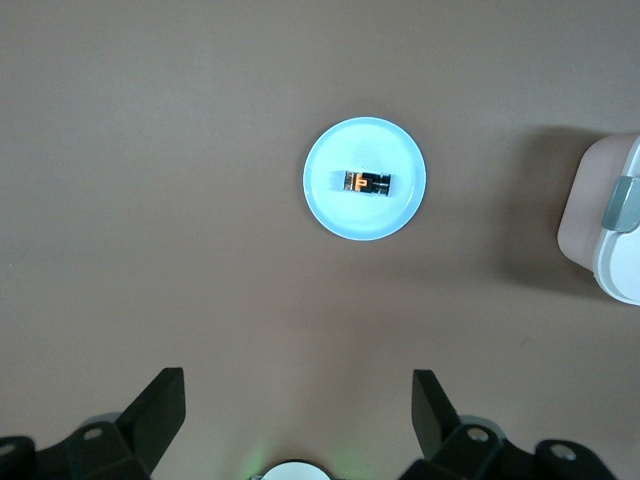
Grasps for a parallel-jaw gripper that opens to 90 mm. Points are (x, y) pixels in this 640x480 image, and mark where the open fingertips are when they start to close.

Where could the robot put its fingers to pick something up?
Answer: [[363, 197], [368, 165]]

